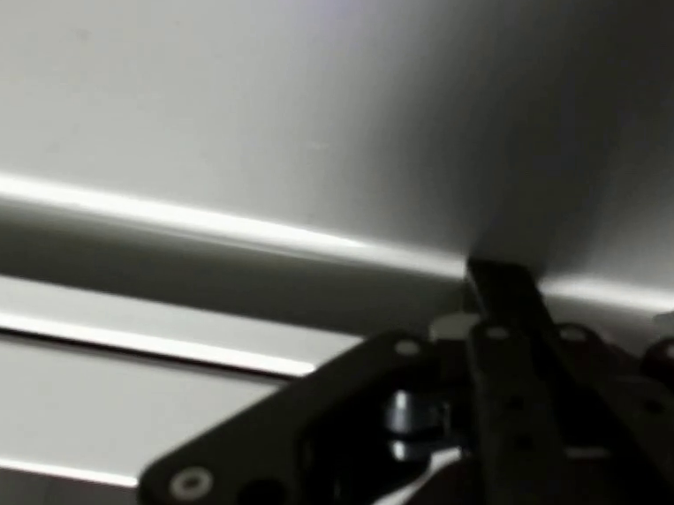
Q: Where along the depth axis is the spot at pixel (64, 438), counting from the camera?
A: 15.7 cm.
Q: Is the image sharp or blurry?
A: Somewhat blurry
Q: Give me the range from the camera to the spot at pixel (636, 339).
A: 16.4 cm.
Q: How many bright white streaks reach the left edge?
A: Three streaks
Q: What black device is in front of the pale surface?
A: gripper
Q: please estimate depth for the spot at (222, 79)
A: 16.4 cm.
Q: Can you tell how far the spot at pixel (291, 470) is from the camera?
A: 9.0 cm.
